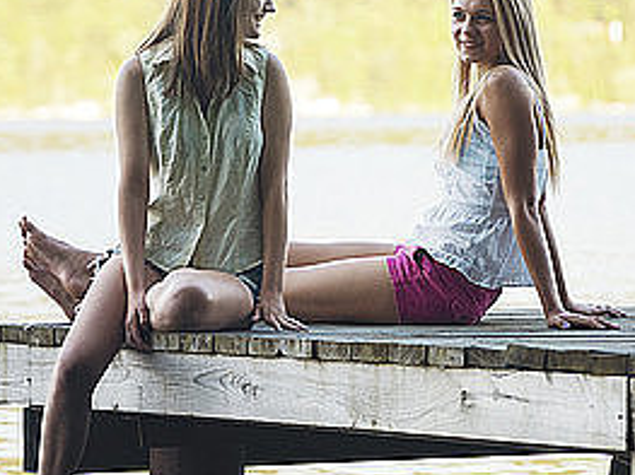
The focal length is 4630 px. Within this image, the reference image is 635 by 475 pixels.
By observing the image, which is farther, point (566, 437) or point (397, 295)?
point (397, 295)

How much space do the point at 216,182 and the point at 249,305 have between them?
379 millimetres

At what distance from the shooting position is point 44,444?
44.1ft

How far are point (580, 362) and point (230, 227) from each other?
2.17 meters

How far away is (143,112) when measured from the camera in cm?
1351

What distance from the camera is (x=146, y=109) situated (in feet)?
44.4

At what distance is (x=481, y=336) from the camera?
42.5 feet

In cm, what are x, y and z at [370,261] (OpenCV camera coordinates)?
(16, 7, 1412)

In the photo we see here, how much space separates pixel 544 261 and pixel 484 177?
638mm

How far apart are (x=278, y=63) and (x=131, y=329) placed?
894mm

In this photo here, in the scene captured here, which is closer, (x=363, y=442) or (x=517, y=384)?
(x=517, y=384)

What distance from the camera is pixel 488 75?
1371cm

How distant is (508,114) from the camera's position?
44.7 feet

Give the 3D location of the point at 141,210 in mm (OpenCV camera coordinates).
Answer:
(-509, -77, 13379)

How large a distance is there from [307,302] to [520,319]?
31.9 inches

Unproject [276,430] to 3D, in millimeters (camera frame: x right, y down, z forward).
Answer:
(-137, 647, 15512)

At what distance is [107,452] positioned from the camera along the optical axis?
49.7 feet

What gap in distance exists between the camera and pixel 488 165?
14.0 m

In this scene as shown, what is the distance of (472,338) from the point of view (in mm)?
12772

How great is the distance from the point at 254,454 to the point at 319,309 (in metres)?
1.61
